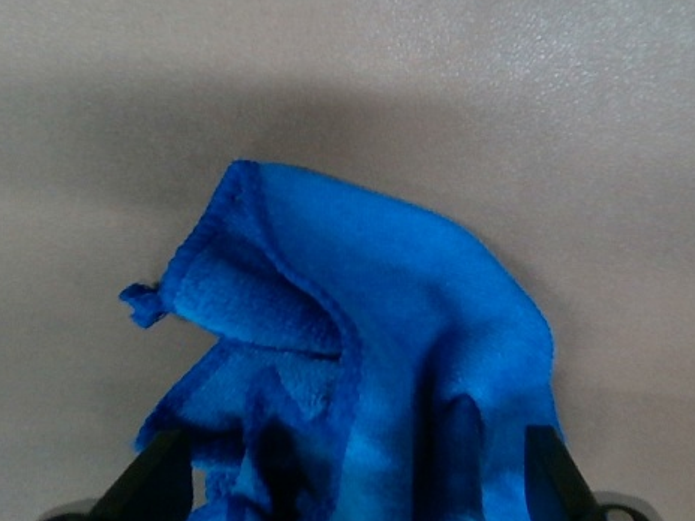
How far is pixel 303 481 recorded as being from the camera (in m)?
0.151

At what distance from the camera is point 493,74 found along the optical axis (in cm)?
14.5

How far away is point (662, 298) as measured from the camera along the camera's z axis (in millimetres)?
158

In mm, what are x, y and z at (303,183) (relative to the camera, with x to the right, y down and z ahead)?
(-11, -20, 150)

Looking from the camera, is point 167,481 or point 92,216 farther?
point 92,216

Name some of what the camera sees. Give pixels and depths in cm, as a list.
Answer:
- wad [364,318]: 14.5 cm

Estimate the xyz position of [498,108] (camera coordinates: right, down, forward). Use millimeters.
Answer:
(40, -40, 148)

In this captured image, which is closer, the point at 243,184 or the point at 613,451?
the point at 243,184

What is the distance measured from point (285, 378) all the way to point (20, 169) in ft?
0.307

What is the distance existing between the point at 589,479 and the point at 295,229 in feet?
0.394

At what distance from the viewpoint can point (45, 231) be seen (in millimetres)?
170

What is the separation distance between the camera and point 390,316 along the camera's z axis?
14.8 centimetres

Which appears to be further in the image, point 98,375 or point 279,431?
point 98,375

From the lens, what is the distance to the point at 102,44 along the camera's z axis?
0.502 feet

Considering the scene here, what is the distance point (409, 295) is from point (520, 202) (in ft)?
0.131

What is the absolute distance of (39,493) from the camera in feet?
0.645

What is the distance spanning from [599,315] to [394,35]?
96 mm

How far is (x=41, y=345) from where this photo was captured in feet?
0.593
